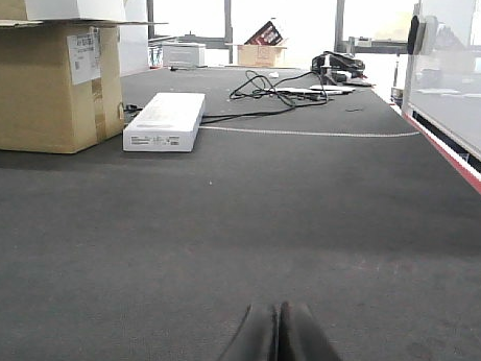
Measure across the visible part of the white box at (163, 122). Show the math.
Physical size ≈ 14.7 cm
Edges: (130, 122), (199, 122)
Size in the image = 199 - 130 = 69 px
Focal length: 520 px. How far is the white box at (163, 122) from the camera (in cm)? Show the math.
Depth = focal length × physical size / size in the image = 520 × 14.7 / 69 = 110.8 cm
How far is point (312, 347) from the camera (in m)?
0.095
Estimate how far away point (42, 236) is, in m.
0.640
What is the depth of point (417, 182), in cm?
91.3
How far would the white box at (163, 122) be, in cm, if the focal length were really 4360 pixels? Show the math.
Depth = focal length × physical size / size in the image = 4360 × 14.7 / 69 = 928.9 cm
